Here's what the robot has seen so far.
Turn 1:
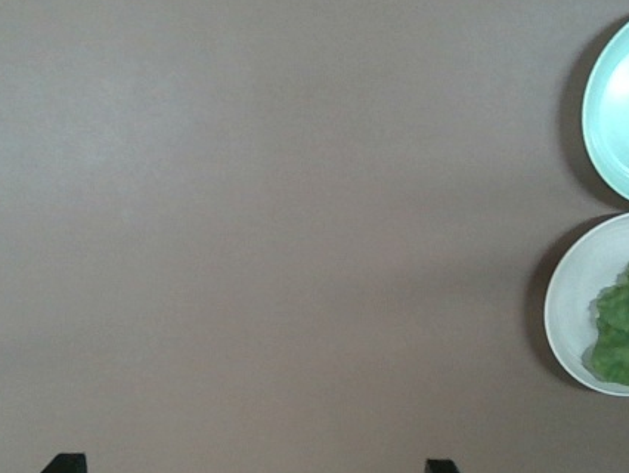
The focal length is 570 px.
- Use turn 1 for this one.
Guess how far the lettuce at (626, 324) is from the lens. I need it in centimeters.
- Roughly 58.0cm from the viewpoint.
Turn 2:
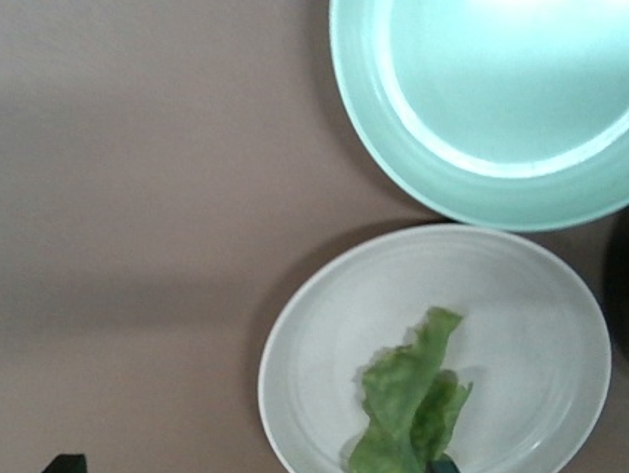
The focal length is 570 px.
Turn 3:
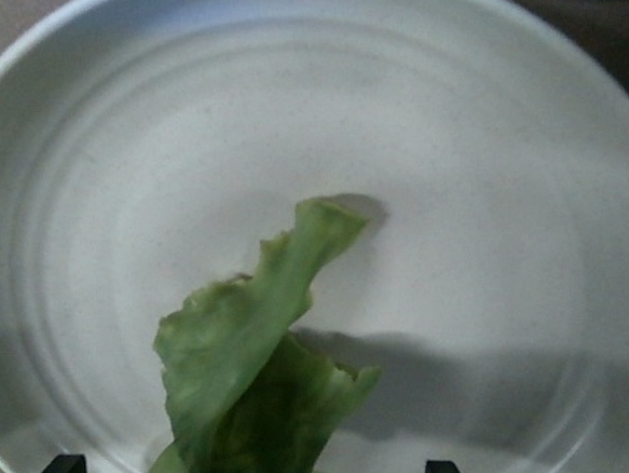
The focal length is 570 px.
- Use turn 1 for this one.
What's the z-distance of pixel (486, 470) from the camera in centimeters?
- Maybe 64.2cm.
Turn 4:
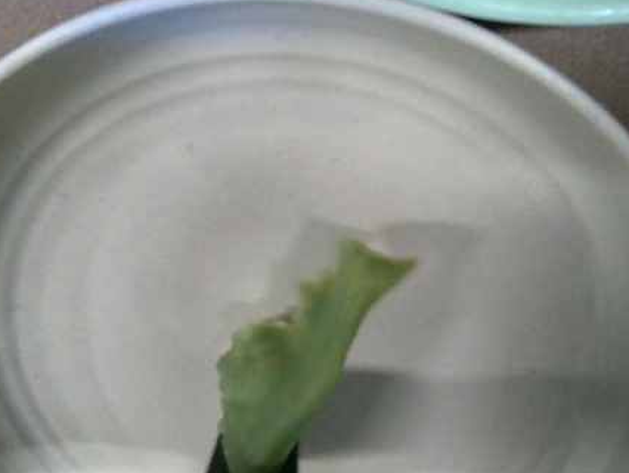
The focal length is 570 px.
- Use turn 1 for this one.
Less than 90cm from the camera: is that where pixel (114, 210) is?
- Yes
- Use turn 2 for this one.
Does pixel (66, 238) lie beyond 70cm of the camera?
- No
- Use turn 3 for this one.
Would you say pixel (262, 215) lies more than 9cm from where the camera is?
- Yes
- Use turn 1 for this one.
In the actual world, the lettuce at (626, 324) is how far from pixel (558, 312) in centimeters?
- Just about 6.3cm.
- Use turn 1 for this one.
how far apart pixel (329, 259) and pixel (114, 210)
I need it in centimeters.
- Looks like 22.9cm.
